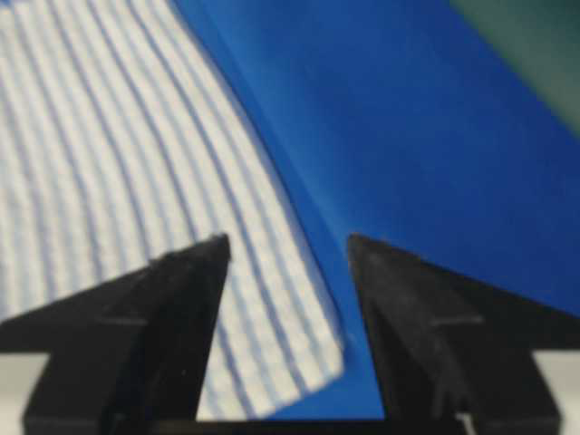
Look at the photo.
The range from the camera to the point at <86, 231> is 0.341 metres.
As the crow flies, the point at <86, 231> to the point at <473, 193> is 0.224 metres.
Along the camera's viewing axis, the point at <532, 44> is 0.376 metres out.
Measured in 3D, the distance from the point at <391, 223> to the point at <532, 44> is 0.158 metres.
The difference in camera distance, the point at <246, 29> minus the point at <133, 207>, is 0.074 metres.
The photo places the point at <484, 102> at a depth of 0.371 metres.
